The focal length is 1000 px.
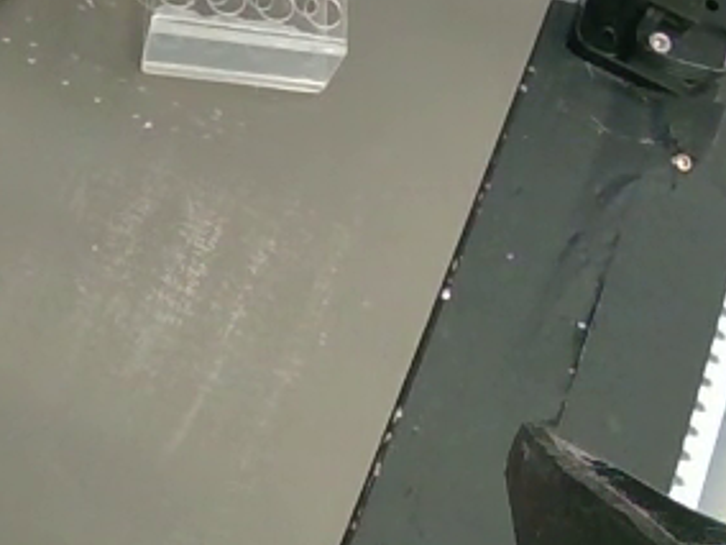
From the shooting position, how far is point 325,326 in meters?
0.39

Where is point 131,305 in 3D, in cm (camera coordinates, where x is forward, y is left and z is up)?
(36.9, 8.7, -1.2)

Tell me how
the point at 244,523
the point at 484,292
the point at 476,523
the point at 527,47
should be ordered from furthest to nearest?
the point at 527,47, the point at 484,292, the point at 476,523, the point at 244,523

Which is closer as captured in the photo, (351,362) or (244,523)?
(244,523)

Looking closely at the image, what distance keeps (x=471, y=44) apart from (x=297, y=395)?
0.573 feet

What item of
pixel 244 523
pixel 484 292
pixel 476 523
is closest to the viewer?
pixel 244 523

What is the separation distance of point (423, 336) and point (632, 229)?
4.18 inches

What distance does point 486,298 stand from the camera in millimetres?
416

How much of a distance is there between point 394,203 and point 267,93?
0.226ft

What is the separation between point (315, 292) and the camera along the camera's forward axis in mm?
395

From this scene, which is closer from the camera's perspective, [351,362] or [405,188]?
[351,362]

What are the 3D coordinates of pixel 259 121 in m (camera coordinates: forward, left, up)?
(0.407, 0.043, 0.061)

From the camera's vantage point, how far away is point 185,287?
0.38 m

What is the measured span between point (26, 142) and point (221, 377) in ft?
0.39

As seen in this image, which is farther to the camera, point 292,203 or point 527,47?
point 527,47

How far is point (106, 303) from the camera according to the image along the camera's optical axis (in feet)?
1.20

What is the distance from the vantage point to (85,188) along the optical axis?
376 mm

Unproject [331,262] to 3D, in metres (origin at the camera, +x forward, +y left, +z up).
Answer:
(0.400, 0.014, 0.004)

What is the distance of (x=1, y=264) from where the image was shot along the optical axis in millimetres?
357

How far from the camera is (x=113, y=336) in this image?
0.36 meters

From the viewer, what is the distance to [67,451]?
13.67 inches

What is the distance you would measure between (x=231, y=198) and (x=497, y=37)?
0.14 meters

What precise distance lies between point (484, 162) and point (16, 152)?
0.19m
